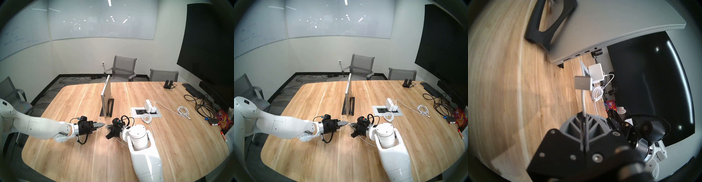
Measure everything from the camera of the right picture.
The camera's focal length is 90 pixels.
Operator: Planning a pinch grasp on the flat silver connector seen at (583,84): how wide is it?
Robot: 21 mm
